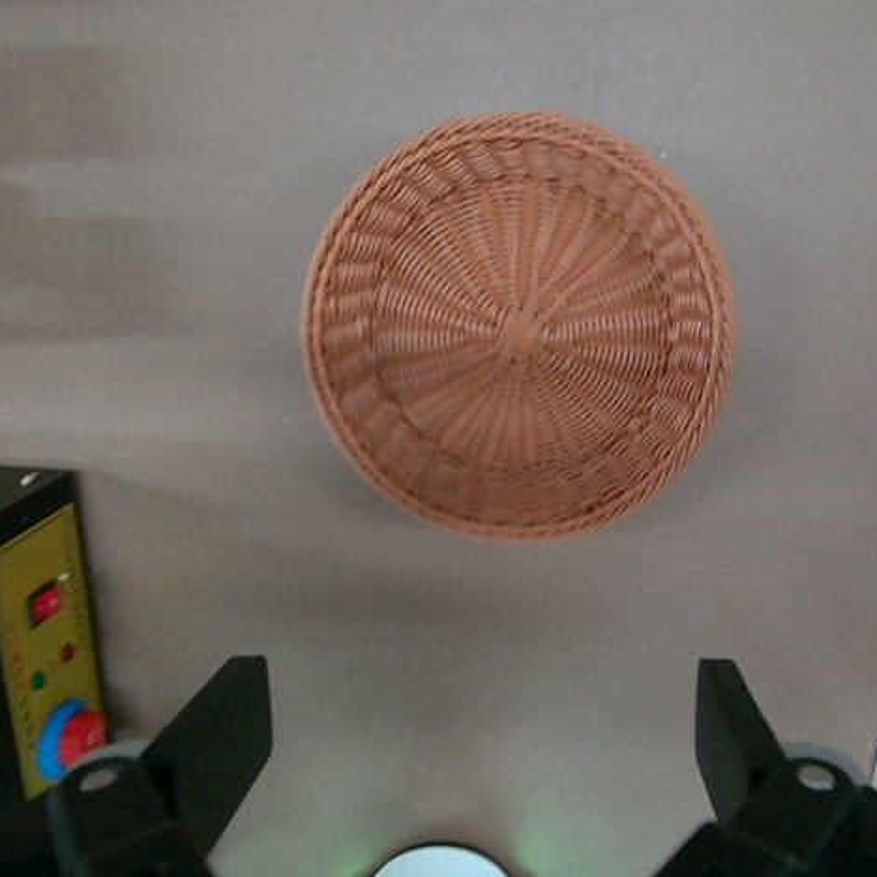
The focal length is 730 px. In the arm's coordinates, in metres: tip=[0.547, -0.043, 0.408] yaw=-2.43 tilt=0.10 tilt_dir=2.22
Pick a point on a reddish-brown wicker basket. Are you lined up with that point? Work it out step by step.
Reddish-brown wicker basket: pixel (520, 325)
Going straight down, the gripper lands at: (526, 368)
Offset right in the image ≈ -0.005 m
Offset up in the image ≈ 0.033 m
Image right, in the arm's axes = (cos(yaw), sin(yaw)) = (cos(-2.43), sin(-2.43)) = (-0.757, -0.653)
Image up, in the arm's axes = (-sin(yaw), cos(yaw)) = (0.653, -0.757)
Move = offset right * image right + offset up * image up = -0.005 * (-0.757, -0.653) + 0.033 * (0.653, -0.757) = (0.025, -0.022) m
Goal = tip + move = (0.547, -0.043) + (0.025, -0.022) = (0.572, -0.065) m
Length of the move = sqrt(0.025^2 + (-0.022)^2) = 0.033 m
Lined up (within 0.02 m)? 0.033 >= 0.02, so no
